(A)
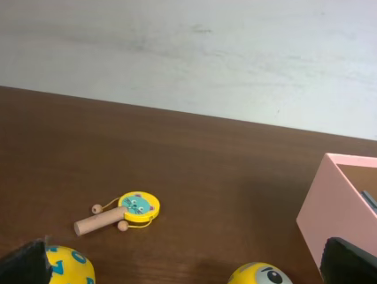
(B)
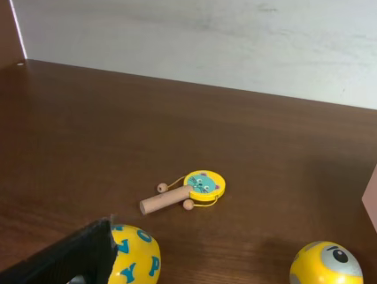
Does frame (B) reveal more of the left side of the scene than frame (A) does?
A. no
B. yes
B
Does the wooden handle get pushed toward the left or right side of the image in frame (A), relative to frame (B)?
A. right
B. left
B
